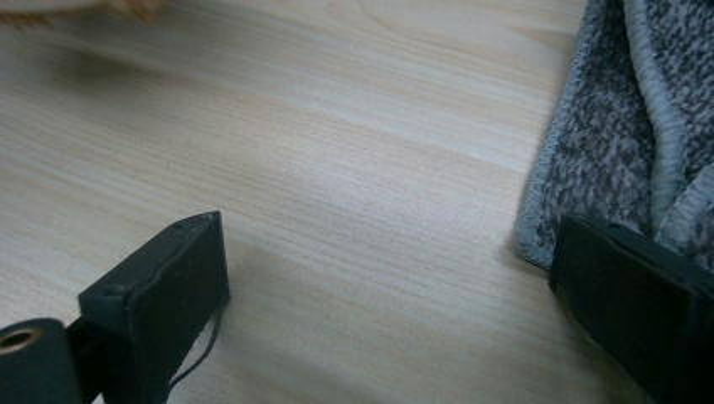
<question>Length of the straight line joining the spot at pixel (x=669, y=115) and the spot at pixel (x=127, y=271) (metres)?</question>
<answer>0.129 m.</answer>
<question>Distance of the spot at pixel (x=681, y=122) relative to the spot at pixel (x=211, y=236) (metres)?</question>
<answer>0.120 m.</answer>
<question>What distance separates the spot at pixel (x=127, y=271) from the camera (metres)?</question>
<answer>0.061 m.</answer>
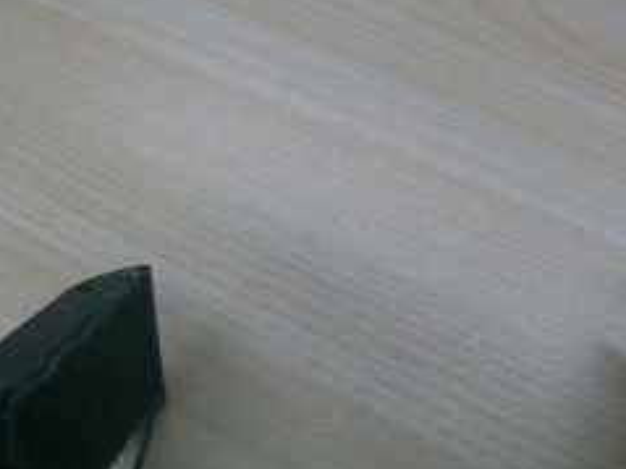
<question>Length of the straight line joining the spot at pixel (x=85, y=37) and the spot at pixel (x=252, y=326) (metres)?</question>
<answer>0.090 m.</answer>
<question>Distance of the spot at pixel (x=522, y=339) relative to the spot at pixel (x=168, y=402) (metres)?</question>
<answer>0.065 m.</answer>
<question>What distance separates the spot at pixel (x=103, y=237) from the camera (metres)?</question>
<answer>0.119 m.</answer>
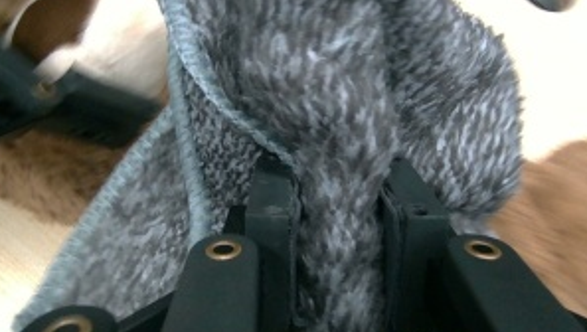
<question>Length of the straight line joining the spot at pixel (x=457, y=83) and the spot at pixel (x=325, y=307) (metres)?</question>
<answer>0.062 m.</answer>
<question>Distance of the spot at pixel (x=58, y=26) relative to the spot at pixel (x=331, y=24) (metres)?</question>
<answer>0.095 m.</answer>
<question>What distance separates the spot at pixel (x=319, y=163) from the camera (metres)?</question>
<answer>0.089 m.</answer>
